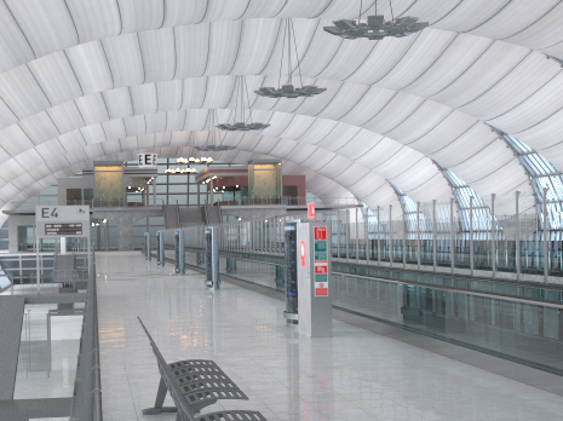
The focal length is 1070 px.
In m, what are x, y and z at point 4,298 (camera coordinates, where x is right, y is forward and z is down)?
(-7.77, 29.84, 2.46)

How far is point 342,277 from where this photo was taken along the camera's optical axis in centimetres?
2030

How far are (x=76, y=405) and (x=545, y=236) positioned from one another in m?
11.4

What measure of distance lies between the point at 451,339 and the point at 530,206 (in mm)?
2485

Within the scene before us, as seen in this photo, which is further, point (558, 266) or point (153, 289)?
point (153, 289)

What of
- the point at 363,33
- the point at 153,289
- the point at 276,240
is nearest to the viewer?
the point at 153,289

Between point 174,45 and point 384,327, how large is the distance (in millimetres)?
47194

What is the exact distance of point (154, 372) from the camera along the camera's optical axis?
13.0 metres

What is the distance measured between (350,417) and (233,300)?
678 inches

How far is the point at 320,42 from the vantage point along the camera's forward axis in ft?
210

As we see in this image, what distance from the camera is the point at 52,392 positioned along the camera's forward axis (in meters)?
45.6

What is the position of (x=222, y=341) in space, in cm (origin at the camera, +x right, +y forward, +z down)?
(-92, 1648, 202)

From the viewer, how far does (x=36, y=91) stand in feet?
205

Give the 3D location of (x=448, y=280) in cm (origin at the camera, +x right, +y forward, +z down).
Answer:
(280, 1807, 117)

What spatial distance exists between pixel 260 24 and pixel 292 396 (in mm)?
52354

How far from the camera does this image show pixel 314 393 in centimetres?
1099

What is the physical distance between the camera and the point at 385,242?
22.9 metres

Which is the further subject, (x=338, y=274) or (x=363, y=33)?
(x=363, y=33)

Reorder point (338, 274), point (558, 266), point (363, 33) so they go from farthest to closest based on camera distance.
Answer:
point (363, 33) → point (338, 274) → point (558, 266)

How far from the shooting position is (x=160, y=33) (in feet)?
200

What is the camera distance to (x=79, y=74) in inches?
2467

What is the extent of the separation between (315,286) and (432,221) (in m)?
3.73

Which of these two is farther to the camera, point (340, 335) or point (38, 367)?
point (38, 367)
